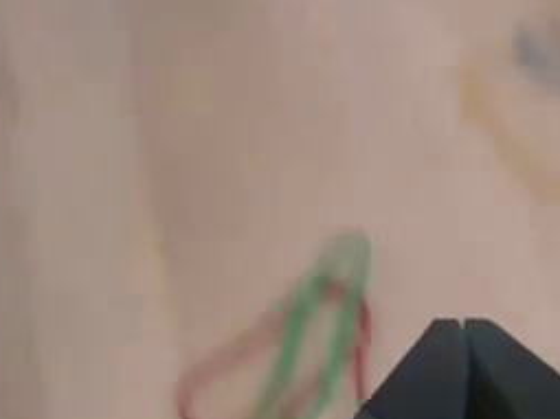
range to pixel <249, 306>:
10.5 inches.
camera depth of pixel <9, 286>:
10.8 inches.
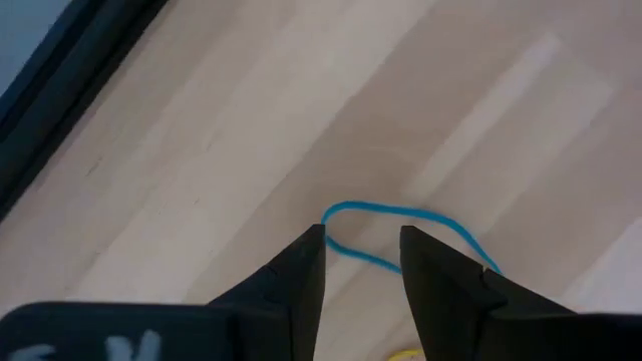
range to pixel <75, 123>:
6.3 inches.
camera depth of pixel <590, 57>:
5.7 inches.
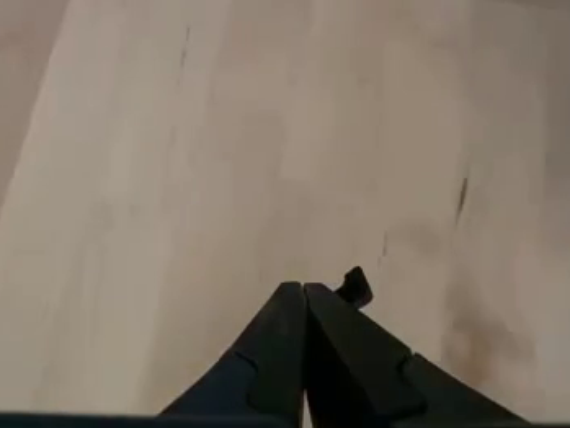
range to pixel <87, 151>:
10.9 inches.
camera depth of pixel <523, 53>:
12.5 inches.
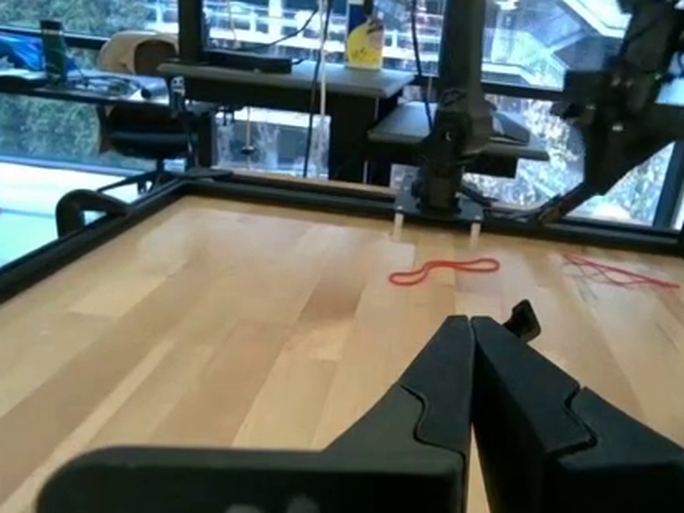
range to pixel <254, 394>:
15.2 inches.
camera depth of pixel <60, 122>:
143.1 inches.
